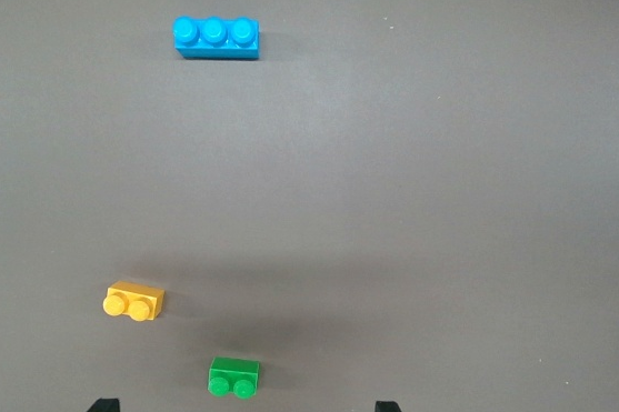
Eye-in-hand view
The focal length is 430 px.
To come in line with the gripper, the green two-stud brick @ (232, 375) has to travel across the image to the right.
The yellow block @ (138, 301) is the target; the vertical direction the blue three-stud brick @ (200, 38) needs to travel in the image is down.
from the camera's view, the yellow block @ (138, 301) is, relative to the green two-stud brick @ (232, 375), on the left.
